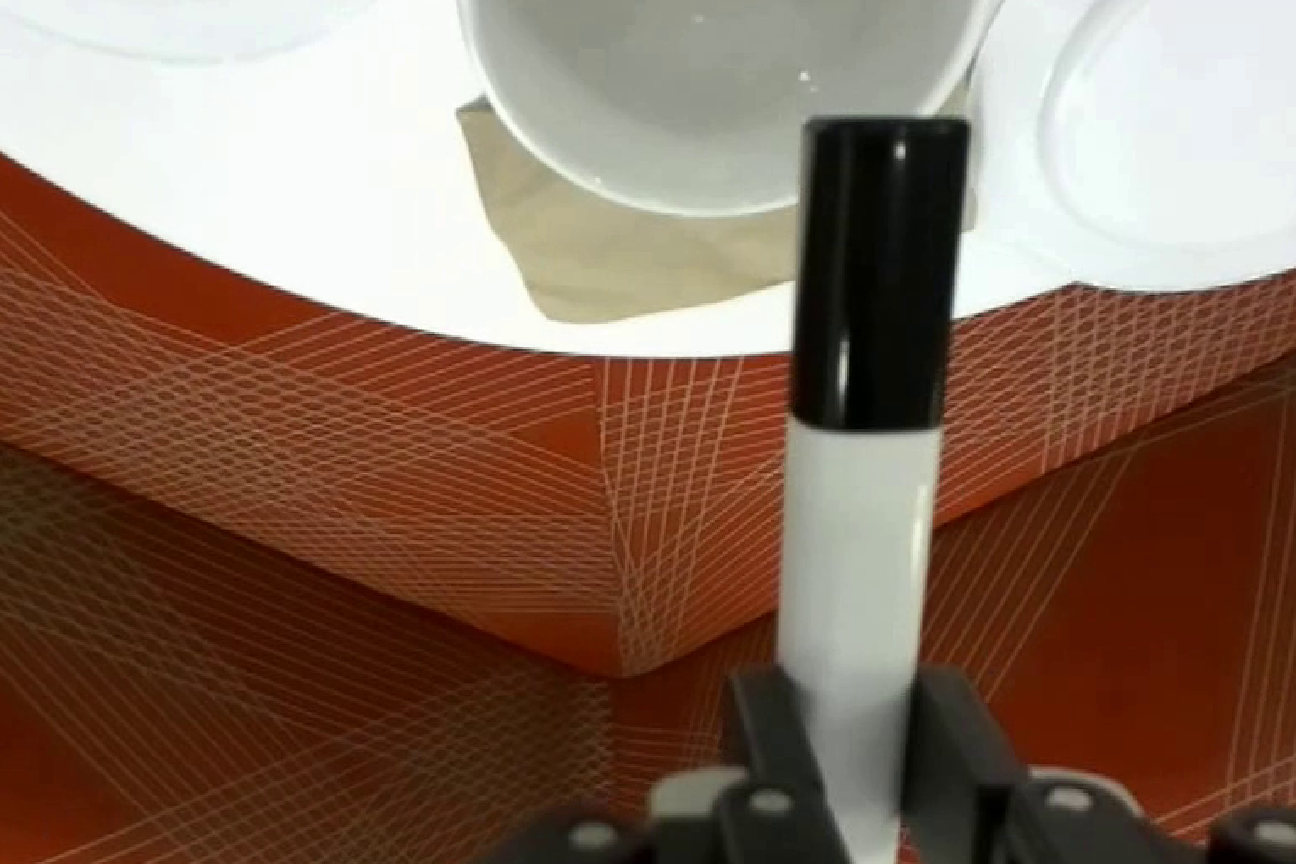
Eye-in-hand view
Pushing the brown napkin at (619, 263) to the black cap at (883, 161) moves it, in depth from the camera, closer
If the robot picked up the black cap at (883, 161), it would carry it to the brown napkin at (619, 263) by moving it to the left in the frame.
